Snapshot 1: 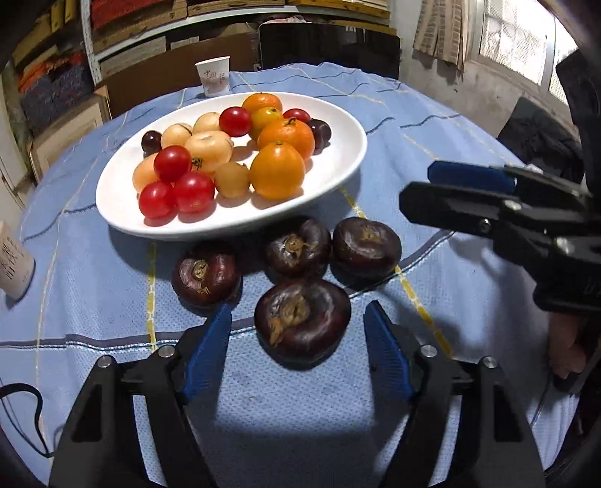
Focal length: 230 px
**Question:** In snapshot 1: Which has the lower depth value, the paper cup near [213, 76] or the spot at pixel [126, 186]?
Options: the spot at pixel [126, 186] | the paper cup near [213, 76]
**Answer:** the spot at pixel [126, 186]

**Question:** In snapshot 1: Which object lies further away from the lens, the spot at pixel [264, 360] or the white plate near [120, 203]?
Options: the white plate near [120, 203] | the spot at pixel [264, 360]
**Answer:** the white plate near [120, 203]

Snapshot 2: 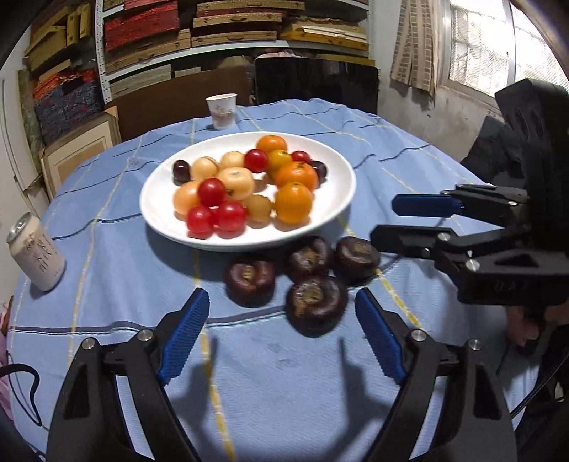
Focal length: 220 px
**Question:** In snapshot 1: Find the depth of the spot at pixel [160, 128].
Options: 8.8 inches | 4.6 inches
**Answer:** 8.8 inches

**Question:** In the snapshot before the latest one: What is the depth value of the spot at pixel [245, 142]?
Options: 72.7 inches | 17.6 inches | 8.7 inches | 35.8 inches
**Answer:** 8.7 inches

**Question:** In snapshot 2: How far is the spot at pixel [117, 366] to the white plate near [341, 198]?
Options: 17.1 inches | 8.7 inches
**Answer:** 8.7 inches

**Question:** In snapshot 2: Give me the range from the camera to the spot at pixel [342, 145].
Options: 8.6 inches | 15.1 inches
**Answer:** 15.1 inches

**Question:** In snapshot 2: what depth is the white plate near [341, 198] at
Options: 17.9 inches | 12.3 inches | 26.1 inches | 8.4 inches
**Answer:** 8.4 inches

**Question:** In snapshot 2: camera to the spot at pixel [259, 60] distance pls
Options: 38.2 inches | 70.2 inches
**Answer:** 38.2 inches

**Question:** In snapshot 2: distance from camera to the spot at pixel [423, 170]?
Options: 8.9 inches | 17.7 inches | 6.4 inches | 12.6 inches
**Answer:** 12.6 inches

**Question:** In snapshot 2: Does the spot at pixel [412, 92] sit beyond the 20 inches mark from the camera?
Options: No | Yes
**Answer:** Yes

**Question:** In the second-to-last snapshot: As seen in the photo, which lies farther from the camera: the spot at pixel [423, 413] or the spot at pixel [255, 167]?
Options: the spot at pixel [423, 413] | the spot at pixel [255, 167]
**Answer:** the spot at pixel [255, 167]

